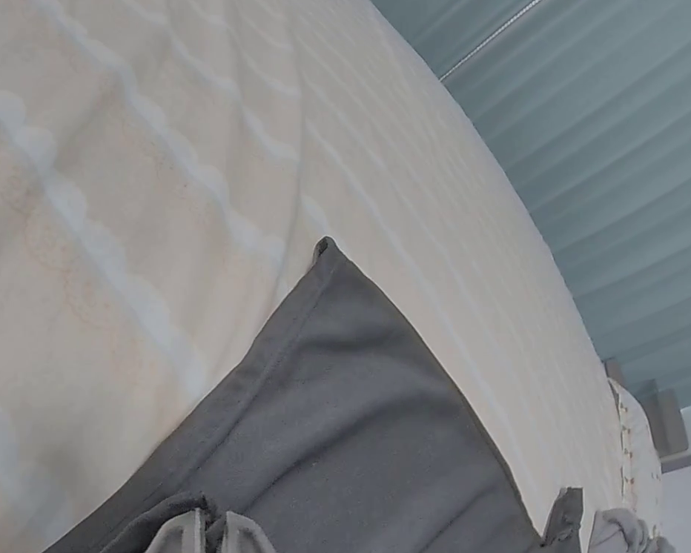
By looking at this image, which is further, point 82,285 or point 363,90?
point 363,90

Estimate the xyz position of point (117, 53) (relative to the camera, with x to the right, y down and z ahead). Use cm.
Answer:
(-12.7, -14.4, 19.3)

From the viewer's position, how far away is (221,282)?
0.17 meters

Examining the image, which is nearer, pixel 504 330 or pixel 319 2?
pixel 504 330

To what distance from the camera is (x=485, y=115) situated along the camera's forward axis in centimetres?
143.3

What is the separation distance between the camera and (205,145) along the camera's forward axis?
209mm

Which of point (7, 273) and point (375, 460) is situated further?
point (375, 460)

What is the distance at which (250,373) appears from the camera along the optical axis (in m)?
0.15

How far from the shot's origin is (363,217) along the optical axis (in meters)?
0.31

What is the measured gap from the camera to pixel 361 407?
0.20 m

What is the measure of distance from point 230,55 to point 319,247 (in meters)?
0.18

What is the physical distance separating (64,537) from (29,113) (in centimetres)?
17.9

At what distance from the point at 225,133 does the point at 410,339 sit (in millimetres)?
180

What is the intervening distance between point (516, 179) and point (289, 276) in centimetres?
149.3

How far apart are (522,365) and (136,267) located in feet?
1.59

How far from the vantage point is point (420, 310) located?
0.32 meters

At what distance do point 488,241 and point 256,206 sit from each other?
1.556 feet

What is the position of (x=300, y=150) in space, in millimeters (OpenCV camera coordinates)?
(-30, -93, 283)

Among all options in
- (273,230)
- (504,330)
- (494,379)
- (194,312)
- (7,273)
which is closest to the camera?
(7,273)

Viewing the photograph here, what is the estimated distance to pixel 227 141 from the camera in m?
0.23

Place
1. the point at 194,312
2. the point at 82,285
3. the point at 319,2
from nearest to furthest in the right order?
1. the point at 82,285
2. the point at 194,312
3. the point at 319,2

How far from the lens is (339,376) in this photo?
196 mm

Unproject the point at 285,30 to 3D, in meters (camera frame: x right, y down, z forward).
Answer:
(-0.051, -0.284, 0.410)
